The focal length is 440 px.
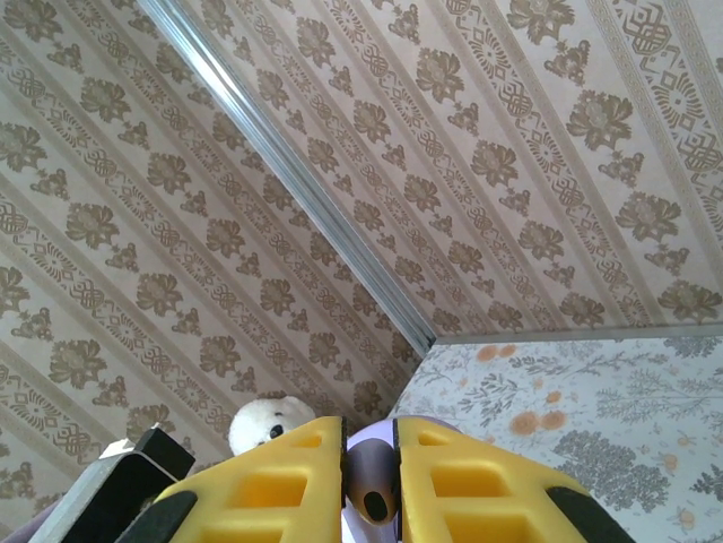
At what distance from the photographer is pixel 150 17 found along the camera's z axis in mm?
726

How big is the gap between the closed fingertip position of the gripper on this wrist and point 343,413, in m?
0.778

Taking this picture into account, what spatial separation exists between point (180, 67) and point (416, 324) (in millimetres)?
655

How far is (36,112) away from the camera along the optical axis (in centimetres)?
61.2

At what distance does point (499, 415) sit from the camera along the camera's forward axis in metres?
0.640

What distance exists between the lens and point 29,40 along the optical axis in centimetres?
62.0

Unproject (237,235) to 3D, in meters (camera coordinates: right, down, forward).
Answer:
(-0.219, -0.061, 0.761)

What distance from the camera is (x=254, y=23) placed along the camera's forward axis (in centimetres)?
66.6

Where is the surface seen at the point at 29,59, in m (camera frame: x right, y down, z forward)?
(-0.473, -0.299, 0.617)

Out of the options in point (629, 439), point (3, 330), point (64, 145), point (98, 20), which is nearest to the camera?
point (629, 439)

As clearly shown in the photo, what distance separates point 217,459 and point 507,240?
0.564 meters

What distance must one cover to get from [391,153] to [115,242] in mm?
434

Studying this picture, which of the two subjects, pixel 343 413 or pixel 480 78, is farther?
pixel 343 413

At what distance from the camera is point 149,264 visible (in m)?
0.670

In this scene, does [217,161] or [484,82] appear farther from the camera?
[217,161]

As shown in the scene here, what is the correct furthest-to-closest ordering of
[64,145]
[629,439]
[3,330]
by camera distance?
1. [64,145]
2. [3,330]
3. [629,439]

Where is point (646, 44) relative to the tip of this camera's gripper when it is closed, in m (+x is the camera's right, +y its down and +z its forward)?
(0.265, -0.249, 0.319)

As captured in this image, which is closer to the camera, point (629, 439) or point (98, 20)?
point (629, 439)

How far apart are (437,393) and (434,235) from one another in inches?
10.73

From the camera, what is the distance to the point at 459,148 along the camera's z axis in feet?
2.002

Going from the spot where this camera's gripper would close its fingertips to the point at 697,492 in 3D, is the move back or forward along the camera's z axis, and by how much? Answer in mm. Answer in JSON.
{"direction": "forward", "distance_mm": 318}

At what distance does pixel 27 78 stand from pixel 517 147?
679 millimetres

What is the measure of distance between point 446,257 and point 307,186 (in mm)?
291

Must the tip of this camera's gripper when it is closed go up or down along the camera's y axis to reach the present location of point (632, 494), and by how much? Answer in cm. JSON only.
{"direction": "down", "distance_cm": 19.2}

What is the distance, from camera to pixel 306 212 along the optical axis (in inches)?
33.38

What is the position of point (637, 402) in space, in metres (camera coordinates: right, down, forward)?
(0.325, 0.156, 0.519)

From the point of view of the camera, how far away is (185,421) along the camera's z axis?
669 millimetres
